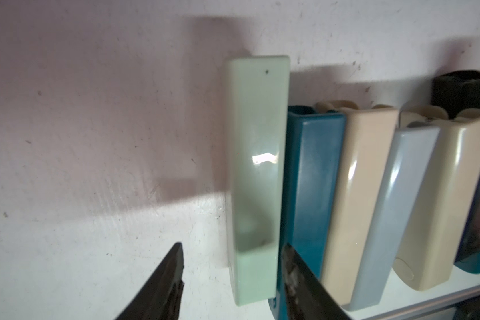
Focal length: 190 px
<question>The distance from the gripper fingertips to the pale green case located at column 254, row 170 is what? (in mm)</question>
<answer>Close to 42 millimetres.</answer>
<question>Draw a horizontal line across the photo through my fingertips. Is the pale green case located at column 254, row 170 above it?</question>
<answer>Yes.</answer>
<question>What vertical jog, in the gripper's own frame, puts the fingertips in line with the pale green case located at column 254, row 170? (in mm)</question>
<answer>Shift 38 millimetres up.</answer>
